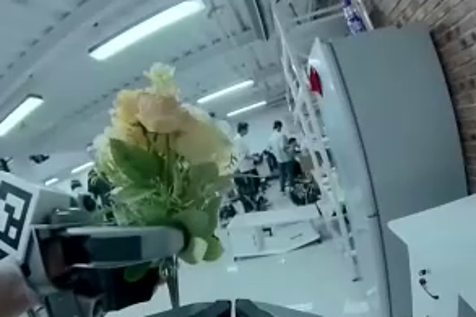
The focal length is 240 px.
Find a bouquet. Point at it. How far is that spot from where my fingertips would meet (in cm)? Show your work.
Where the fingertips would meet: at (216, 299), depth ≈ 10.7 cm
Bouquet: at (164, 161), depth ≈ 18.5 cm
Forward = object depth − fingertip depth = 18.5 − 10.7 = 7.8 cm
Right of the fingertips ≈ -4.5 cm
Down from the fingertips ≈ -7.0 cm
Straight-line distance = √(forward² + right² + down²) = √(7.8² + (-4.5)² + (-7.0)²) = 11.4 cm
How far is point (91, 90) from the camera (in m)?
3.267
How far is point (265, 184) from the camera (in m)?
3.912
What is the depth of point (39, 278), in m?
0.157
